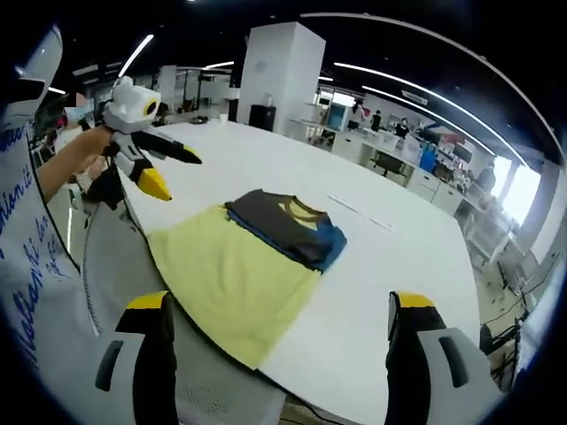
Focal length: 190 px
Input: Give me the range from the camera to the spot at (259, 367). Use a full sentence.
Output: As far as I can tell, the spot at (259, 367) is 21.3 cm from the camera.
Input: How far does the spot at (146, 99) lie from the point of view of this shot? Use a full sentence.
Output: The photo places the spot at (146, 99) at a depth of 17.5 cm.
Input: Please give distance of the spot at (215, 127) from the spot at (128, 156). Use a full sentence.
Output: The straight-line distance between the spot at (215, 127) and the spot at (128, 156) is 147.9 cm.
Input: Find the difference in distance from the camera, the spot at (313, 329) versus the spot at (128, 156). Use a full sentence.
Output: The camera's distance to the spot at (313, 329) is greater than its distance to the spot at (128, 156) by 12.0 cm.
Input: For the spot at (215, 127) and the spot at (143, 222), how much farther from the camera is the first? Use a full sentence.
Output: In this image, the spot at (215, 127) is behind the spot at (143, 222) by roughly 101.2 cm.
